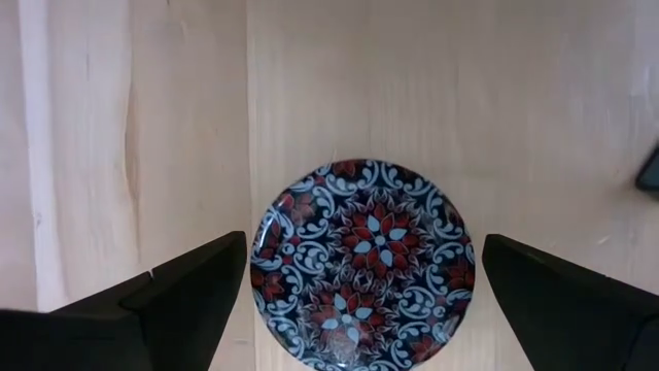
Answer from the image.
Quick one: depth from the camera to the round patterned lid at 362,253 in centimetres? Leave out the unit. 8.9
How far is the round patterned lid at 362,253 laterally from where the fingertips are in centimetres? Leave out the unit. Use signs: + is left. 0.2
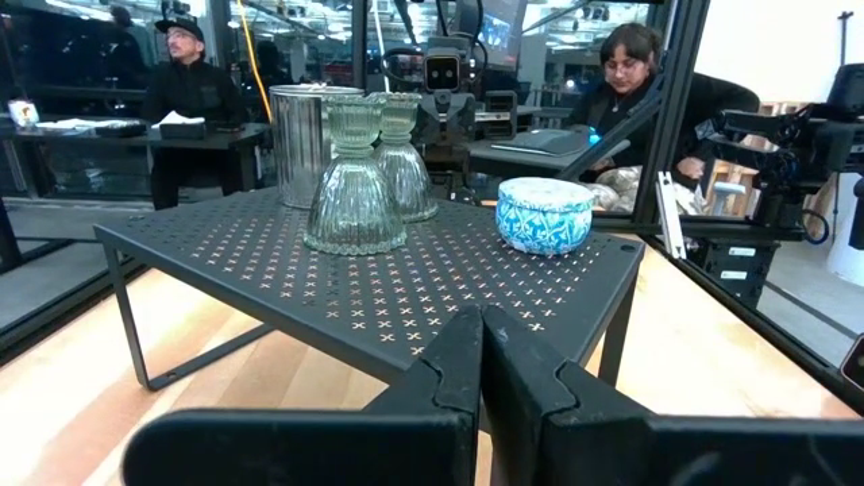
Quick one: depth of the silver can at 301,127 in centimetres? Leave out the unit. 33.8
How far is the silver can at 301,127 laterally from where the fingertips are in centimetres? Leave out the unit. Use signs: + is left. 11.5
